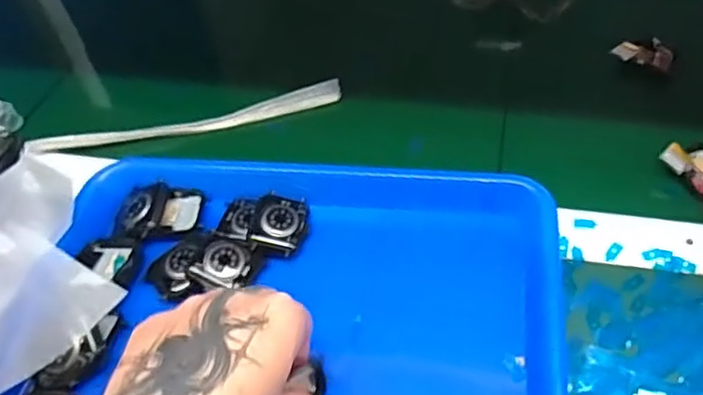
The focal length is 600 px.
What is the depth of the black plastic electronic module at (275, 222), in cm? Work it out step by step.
Edge pixels: (287, 197), (274, 254)
True size: about 4.1 cm
Size in the image = sqrt((287 - 274)^2 + (254 - 197)^2) = 58 px
Distance from the camera = focal length * true size / size in the image = 600 * 4.1 / 58 = 42.4 cm
